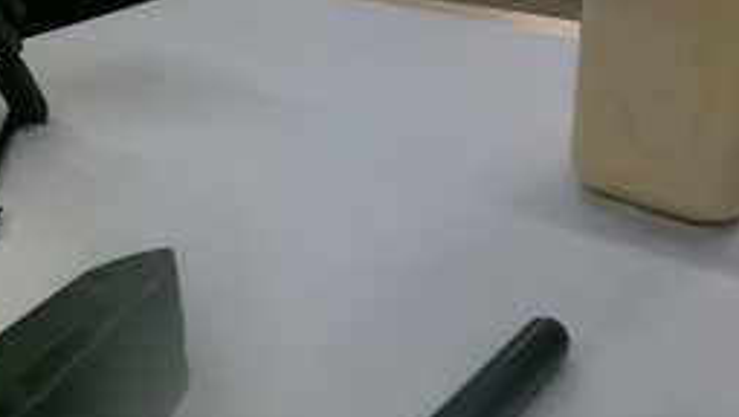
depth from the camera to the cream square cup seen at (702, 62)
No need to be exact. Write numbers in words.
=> two hundred twenty millimetres
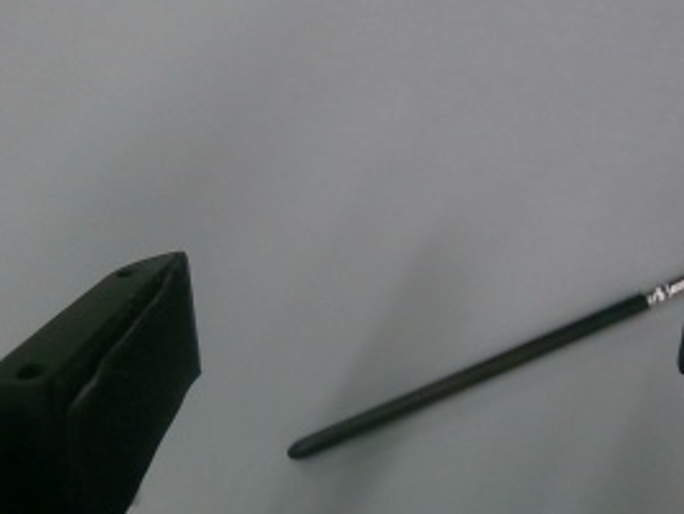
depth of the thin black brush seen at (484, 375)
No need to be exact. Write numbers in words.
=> one hundred sixty-seven millimetres
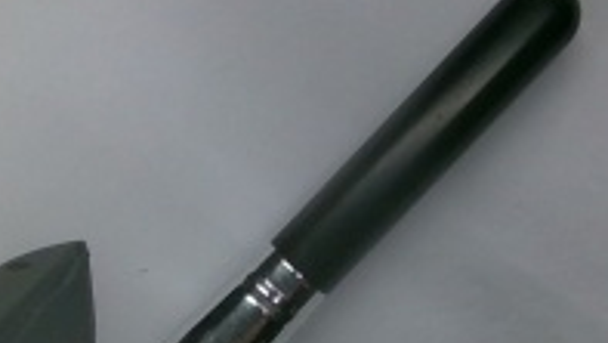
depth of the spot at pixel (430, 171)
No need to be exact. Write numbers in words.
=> one hundred thirty-eight millimetres
